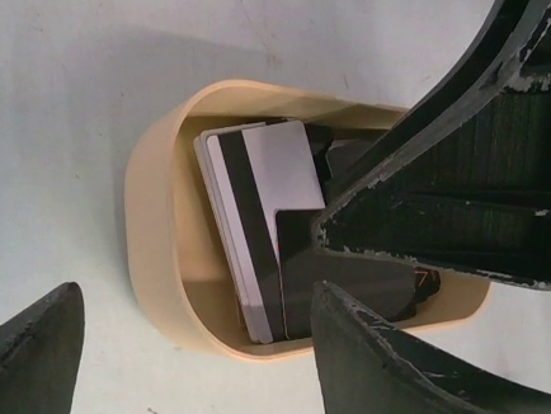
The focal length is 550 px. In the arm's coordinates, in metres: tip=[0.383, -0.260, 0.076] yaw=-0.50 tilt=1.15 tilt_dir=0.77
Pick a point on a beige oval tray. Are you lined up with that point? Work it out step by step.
Beige oval tray: at (166, 244)
Where the gripper would land, going straight down: (100, 304)
Gap right in the image ~ 0.006 m
Gap up in the image ~ 0.018 m
Image right, in the arm's axes = (cos(yaw), sin(yaw)) = (cos(-0.50), sin(-0.50)) = (0.878, -0.479)
Image up, in the arm's axes = (-sin(yaw), cos(yaw)) = (0.479, 0.878)
Move = gap right * image right + gap up * image up = 0.006 * (0.878, -0.479) + 0.018 * (0.479, 0.878) = (0.014, 0.013) m
New position = tip + move = (0.383, -0.260) + (0.014, 0.013) = (0.397, -0.247) m
Distance to move = sqrt(0.014**2 + 0.013**2) = 0.019 m
Lined up (within 0.02 m)? 0.019 < 0.02, so yes
